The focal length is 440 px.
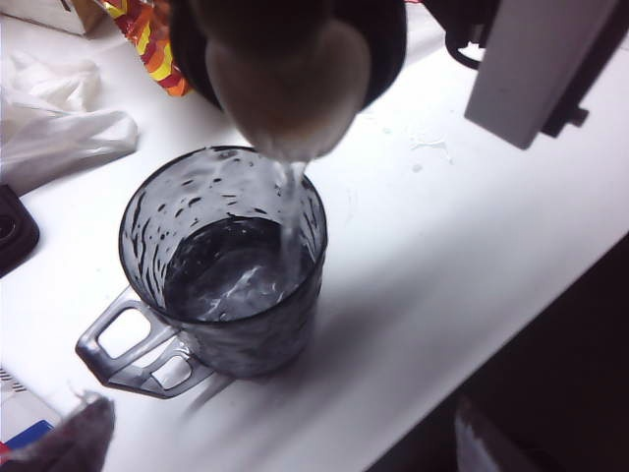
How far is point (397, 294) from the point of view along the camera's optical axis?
0.259 metres

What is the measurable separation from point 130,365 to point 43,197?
0.167 metres

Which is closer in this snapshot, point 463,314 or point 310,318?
point 310,318

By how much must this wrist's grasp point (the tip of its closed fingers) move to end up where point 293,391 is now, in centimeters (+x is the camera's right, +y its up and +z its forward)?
(-0.6, -4.2, 13.6)

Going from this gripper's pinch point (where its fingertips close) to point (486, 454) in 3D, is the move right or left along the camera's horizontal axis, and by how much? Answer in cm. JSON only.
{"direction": "right", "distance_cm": 3.8}

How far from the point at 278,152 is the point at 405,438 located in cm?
16.7

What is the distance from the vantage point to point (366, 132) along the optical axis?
12.45 inches

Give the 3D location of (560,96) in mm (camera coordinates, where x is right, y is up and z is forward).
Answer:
(63, 37, 119)

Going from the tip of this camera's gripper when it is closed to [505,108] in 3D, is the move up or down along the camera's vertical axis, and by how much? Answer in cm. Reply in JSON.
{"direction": "up", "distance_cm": 7.5}

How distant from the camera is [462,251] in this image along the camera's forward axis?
27.4cm

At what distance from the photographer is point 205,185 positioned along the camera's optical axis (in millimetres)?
195

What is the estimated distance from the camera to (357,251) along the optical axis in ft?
0.889

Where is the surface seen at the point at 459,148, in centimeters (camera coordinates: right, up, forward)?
(9.5, 6.2, 31.2)

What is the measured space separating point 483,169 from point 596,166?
0.081 m

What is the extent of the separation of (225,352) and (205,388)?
0.197 feet

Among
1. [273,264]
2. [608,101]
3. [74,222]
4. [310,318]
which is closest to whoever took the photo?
[310,318]

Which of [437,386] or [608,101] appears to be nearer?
[437,386]

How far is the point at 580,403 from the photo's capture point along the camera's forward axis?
9.31 inches

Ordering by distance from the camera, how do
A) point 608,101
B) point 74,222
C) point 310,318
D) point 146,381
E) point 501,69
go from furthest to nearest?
point 608,101
point 74,222
point 310,318
point 146,381
point 501,69

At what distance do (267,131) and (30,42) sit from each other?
33.1cm

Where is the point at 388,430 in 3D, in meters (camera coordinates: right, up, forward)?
(0.033, -0.097, 0.224)

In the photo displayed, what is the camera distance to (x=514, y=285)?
0.265 metres

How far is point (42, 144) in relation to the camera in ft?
0.893

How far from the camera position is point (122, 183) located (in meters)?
0.287

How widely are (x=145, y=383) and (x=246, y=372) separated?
49mm

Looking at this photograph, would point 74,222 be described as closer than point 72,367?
No

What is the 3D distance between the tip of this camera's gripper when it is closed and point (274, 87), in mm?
74
